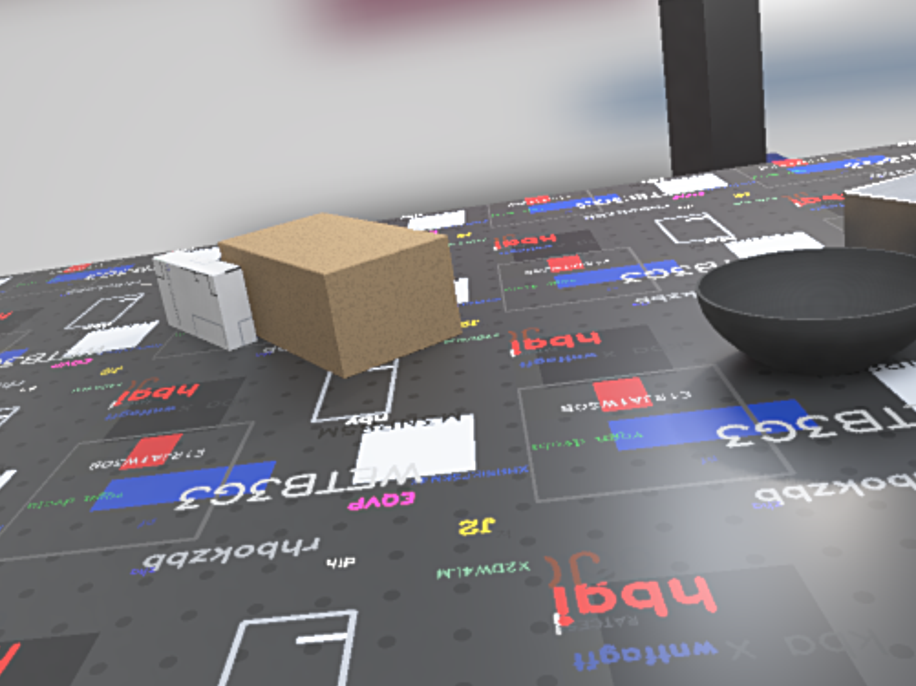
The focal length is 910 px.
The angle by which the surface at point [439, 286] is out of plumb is 0°.
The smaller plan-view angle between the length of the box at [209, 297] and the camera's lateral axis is 50°.
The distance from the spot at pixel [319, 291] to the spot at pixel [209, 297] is 13 cm.
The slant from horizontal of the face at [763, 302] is 48°.
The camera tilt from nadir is 70°.
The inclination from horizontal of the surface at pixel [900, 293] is 56°.
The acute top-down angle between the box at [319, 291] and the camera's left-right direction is 54°.
